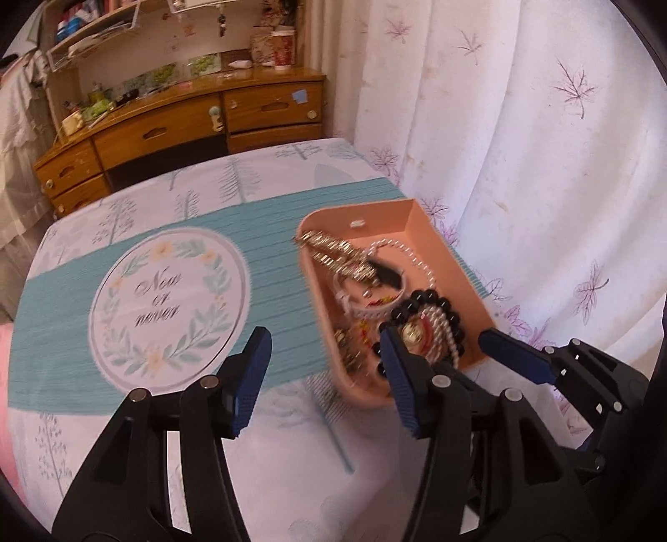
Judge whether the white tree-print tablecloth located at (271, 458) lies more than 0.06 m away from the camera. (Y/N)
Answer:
Y.
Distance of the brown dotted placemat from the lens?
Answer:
No brown dotted placemat in this image.
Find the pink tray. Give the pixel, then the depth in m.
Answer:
(441, 249), 0.222 m
